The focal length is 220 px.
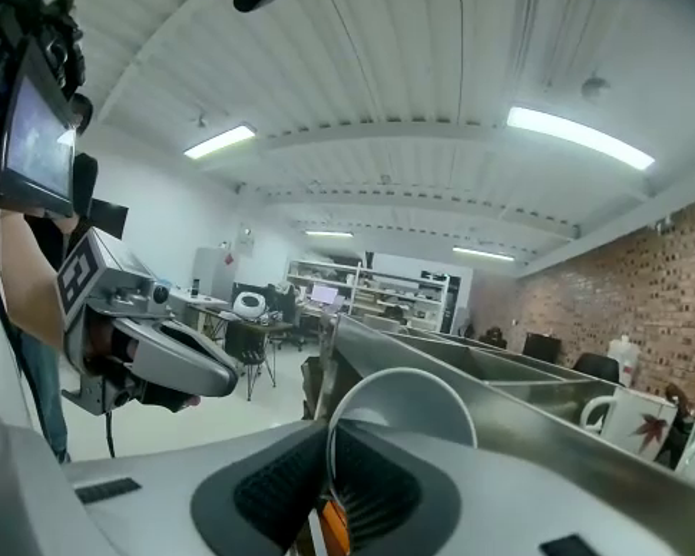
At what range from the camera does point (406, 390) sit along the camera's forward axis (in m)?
0.113

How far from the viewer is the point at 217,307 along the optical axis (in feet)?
6.785

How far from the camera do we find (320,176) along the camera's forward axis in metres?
2.947

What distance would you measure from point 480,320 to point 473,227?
5.672 ft

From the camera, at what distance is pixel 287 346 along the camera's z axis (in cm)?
349.5

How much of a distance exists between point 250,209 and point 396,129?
280.1 cm

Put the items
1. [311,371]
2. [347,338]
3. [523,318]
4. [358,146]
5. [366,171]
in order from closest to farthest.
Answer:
[347,338], [311,371], [358,146], [366,171], [523,318]

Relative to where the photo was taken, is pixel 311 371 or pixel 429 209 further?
pixel 429 209

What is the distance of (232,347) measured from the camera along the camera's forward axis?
241.5cm

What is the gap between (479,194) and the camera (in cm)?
244.9

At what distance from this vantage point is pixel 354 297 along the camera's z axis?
362.1 cm

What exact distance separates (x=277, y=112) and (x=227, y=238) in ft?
7.393

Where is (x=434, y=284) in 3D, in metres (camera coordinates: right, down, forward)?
(1.469, 0.087, 3.482)

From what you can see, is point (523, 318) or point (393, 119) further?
point (523, 318)

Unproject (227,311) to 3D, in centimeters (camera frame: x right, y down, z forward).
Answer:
(-109.4, 28.6, 176.6)

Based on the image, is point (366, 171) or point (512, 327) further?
point (512, 327)

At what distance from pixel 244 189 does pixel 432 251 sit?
11.265 feet

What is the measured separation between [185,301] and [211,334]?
0.690 meters

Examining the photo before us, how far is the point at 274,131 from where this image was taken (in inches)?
83.43

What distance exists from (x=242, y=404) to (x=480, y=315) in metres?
4.055

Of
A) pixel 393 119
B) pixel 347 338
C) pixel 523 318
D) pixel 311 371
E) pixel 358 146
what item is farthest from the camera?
pixel 523 318

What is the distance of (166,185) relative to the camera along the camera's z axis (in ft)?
7.603

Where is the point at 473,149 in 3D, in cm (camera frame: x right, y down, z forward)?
(120.1, -125.8, 178.7)
